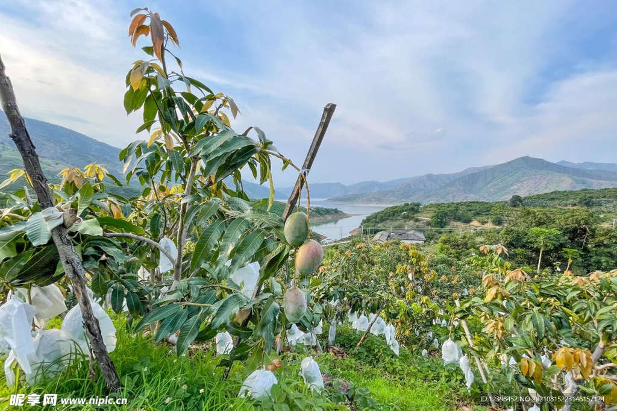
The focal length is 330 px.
Query: Between the plastic bag on fruit seen at column 44, row 357 and the mango seen at column 294, row 304, what's closest to the camera?
Result: the mango
Query: i need the depth for the red-blushed mango seen at column 308, row 257
I need it in mm.
Result: 931 mm
Query: length the mango seen at column 294, row 304 please
I need it in mm.
Result: 114 mm
Query: Hey, how wide's the mango seen at column 294, row 304, in mm?
Result: 76 mm
Query: To pick up the red-blushed mango seen at column 308, row 257, how wide is it across, in mm?
Result: 79 mm
Query: From the camera, how far is the wooden stake seen at column 310, row 157, in mm?
Result: 1069 mm
